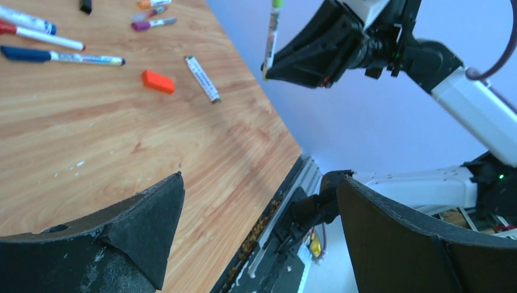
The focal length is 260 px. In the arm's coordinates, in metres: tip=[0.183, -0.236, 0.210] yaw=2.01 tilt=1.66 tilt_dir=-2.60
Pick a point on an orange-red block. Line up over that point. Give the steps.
Orange-red block: at (156, 82)
Spot straight below the gripper: (96, 273)
Offset right in the image ~ -0.041 m (measured in the arm's xy plane; from this camera angle, the point appears right of the landing spot)
Offset up in the image ~ 0.278 m
Image right, in the arm's axes = (cos(yaw), sin(yaw)) = (cos(2.01), sin(2.01)) = (-0.425, 0.905)
Image up, in the arm's axes = (-sin(yaw), cos(yaw)) = (-0.905, -0.425)
Move = offset right * image right + offset up * image up = -0.041 * (-0.425, 0.905) + 0.278 * (-0.905, -0.425) = (-0.234, -0.155) m
Goal = tip + move = (0.183, -0.236) + (-0.234, -0.155) = (-0.051, -0.391) m
Length of the move = sqrt((-0.234)**2 + (-0.155)**2) = 0.281 m
Already lined up (within 0.02 m)? 0.281 >= 0.02, so no
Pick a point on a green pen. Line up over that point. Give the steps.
Green pen: at (268, 66)
Spot straight below the gripper: (96, 273)
Offset right in the image ~ 0.036 m
Offset up in the image ~ 0.223 m
Image right, in the arm's axes = (cos(yaw), sin(yaw)) = (cos(2.01), sin(2.01)) = (-0.425, 0.905)
Image up, in the arm's axes = (-sin(yaw), cos(yaw)) = (-0.905, -0.425)
Move = offset right * image right + offset up * image up = 0.036 * (-0.425, 0.905) + 0.223 * (-0.905, -0.425) = (-0.217, -0.062) m
Goal = tip + move = (0.183, -0.236) + (-0.217, -0.062) = (-0.034, -0.298) m
Length of the move = sqrt((-0.217)**2 + (-0.062)**2) = 0.226 m
Already lined up (within 0.02 m)? 0.226 >= 0.02, so no
